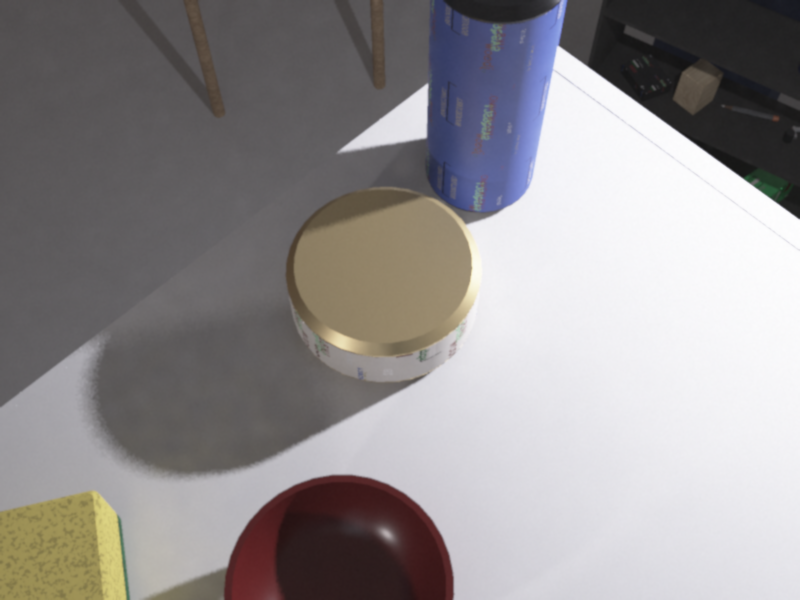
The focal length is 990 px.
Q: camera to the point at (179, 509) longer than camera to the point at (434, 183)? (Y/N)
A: N
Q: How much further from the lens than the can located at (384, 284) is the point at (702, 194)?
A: About 64 millimeters further away.
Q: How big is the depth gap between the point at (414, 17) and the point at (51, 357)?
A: Around 438 millimeters deeper.
